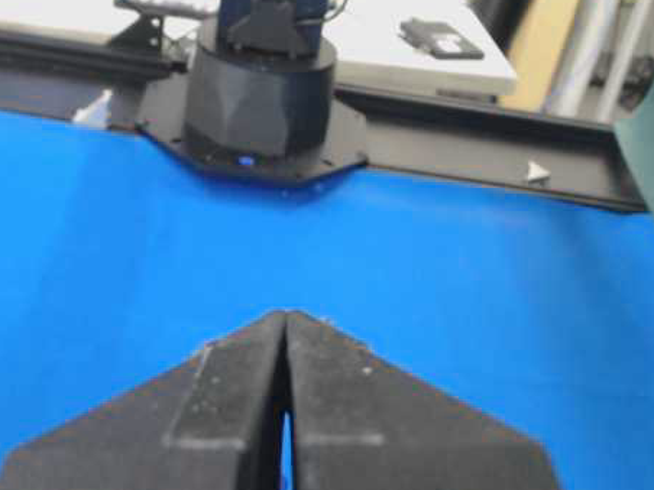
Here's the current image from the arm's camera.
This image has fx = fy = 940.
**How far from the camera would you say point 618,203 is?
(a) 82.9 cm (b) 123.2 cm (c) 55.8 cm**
(a) 82.9 cm

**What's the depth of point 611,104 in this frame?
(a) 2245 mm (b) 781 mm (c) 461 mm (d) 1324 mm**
(a) 2245 mm

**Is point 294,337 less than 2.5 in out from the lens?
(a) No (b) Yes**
(a) No

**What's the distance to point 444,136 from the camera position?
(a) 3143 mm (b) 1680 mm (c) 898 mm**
(c) 898 mm

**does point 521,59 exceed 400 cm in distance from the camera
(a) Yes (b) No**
(b) No

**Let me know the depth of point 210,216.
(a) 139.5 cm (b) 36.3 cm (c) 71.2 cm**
(c) 71.2 cm

